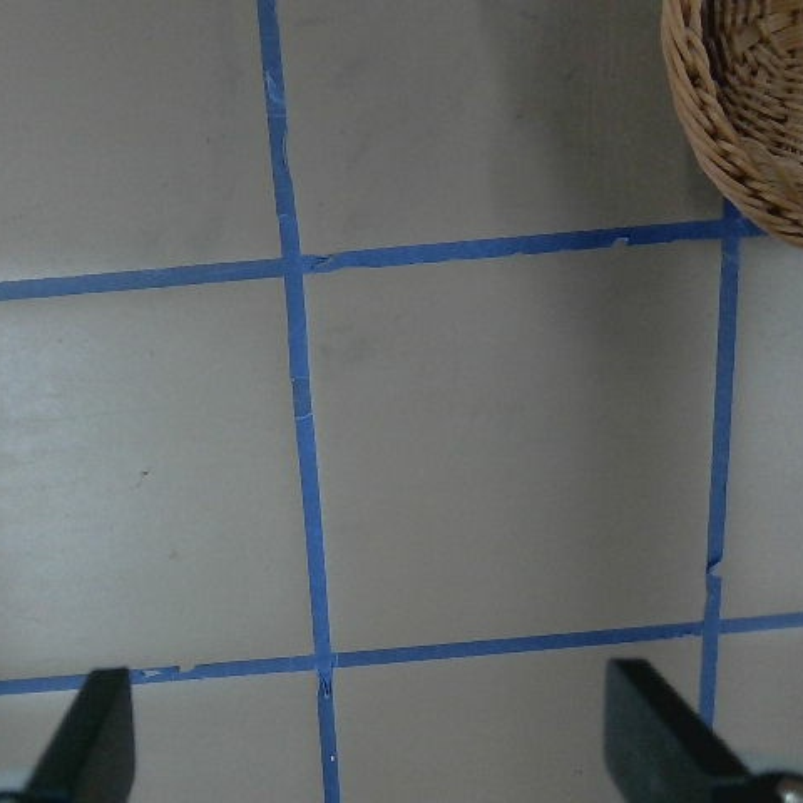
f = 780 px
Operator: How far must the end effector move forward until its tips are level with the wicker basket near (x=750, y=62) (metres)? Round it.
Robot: Around 0.25 m forward.
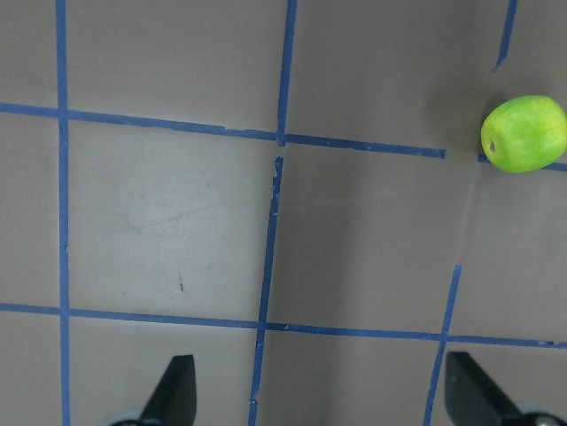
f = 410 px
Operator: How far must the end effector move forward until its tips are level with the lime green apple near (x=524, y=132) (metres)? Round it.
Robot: Around 0.27 m forward.
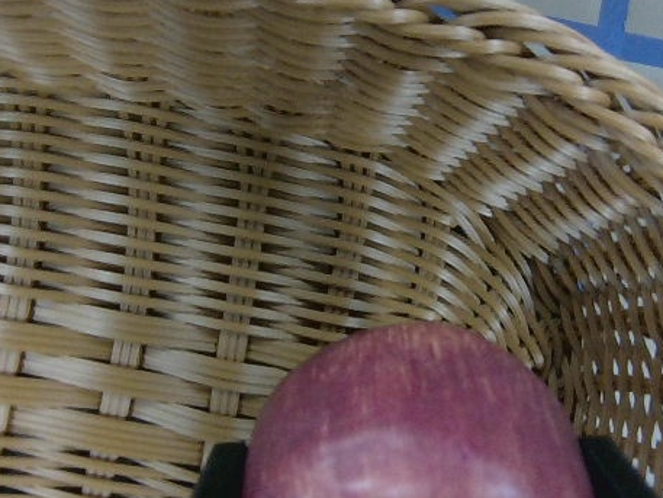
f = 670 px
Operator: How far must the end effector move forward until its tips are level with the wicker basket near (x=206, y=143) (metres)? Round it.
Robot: Around 0.06 m forward.
